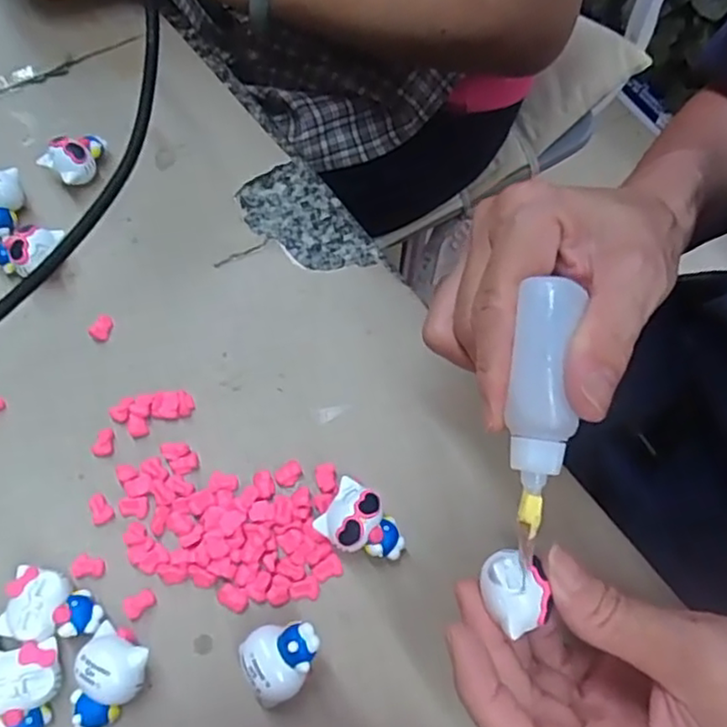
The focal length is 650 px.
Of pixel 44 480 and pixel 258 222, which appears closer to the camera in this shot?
pixel 44 480

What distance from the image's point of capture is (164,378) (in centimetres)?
30.3

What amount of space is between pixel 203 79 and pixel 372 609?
323mm

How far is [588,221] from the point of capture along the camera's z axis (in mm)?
226

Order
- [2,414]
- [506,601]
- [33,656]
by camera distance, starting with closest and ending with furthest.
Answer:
[506,601] < [33,656] < [2,414]

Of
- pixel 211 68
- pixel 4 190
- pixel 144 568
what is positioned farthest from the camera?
pixel 211 68

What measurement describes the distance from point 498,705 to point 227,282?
22.0 cm

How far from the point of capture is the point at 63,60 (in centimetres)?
39.9

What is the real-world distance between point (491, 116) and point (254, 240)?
0.313 m

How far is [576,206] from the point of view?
0.226 metres

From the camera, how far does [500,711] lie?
19.5cm

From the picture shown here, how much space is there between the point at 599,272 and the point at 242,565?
0.177 metres

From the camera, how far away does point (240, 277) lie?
324 mm

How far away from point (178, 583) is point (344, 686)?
0.077 m

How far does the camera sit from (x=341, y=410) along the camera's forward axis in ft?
0.977

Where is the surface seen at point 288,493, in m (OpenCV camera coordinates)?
(-0.033, 0.056, 0.281)

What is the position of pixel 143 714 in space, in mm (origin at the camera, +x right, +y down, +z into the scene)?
(-81, 130, 239)

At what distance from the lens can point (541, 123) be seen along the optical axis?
0.662m

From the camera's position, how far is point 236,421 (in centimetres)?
29.5

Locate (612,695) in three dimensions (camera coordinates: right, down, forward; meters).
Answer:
(0.086, 0.115, 0.224)

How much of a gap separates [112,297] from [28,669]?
16.7cm

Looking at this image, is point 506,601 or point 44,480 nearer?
point 506,601

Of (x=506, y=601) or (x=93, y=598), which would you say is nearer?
(x=506, y=601)
